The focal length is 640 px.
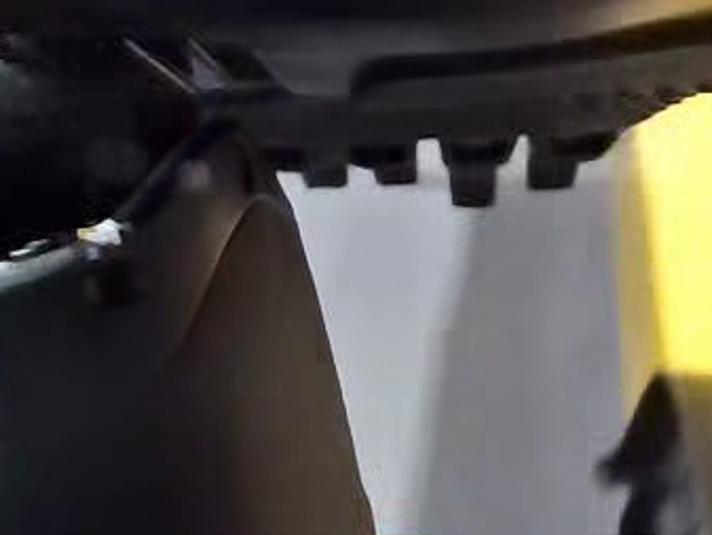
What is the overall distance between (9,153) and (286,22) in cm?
3.3

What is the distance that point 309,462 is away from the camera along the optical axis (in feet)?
0.262

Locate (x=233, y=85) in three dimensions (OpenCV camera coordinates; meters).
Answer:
(-0.014, -0.021, 0.072)

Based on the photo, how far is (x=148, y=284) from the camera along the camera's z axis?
0.058 metres

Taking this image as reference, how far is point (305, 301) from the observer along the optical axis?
83mm

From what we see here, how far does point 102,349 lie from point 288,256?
0.027 m

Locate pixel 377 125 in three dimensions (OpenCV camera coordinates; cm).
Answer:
(0.3, -1.8, 8.0)

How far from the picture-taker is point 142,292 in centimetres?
5.8

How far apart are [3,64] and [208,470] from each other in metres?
0.047

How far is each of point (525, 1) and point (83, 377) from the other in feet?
0.171

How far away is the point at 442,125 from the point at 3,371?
0.179ft

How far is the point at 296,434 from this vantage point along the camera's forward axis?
0.078 metres

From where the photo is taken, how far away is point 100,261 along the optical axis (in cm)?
5.6

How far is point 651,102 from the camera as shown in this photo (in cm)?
7.5

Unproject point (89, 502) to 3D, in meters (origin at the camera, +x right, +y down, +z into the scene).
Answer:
(-0.025, 0.022, 0.062)

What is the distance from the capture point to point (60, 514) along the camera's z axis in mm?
62

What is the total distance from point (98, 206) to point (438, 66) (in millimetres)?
40

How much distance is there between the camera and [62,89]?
6.5 cm
